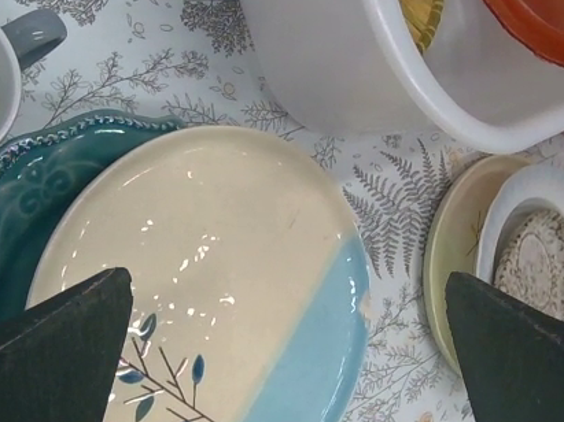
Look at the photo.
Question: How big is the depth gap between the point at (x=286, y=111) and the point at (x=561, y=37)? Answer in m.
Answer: about 0.141 m

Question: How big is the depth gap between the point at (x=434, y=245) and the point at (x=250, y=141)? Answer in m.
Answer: about 0.137 m

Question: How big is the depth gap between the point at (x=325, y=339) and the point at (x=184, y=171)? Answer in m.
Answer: about 0.063 m

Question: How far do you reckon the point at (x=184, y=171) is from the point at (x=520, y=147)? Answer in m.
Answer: about 0.168 m

